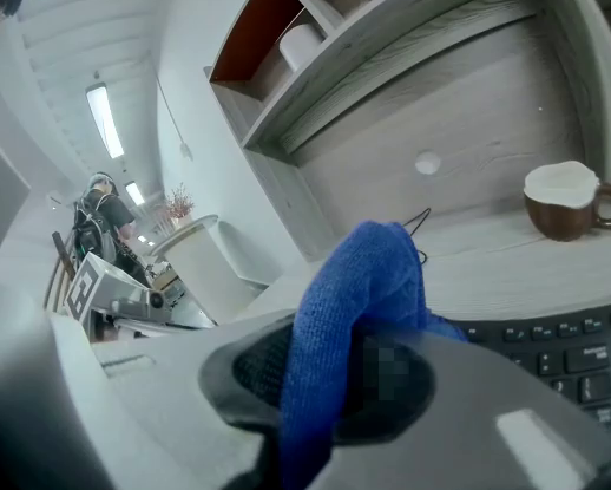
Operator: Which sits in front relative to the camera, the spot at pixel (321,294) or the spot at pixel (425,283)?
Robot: The spot at pixel (321,294).
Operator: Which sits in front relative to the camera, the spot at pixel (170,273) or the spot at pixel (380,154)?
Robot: The spot at pixel (380,154).
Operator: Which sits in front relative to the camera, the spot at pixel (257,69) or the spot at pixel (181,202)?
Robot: The spot at pixel (257,69).
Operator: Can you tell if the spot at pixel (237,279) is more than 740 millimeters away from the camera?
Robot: Yep.
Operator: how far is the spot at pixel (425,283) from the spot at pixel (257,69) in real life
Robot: 628 millimeters.
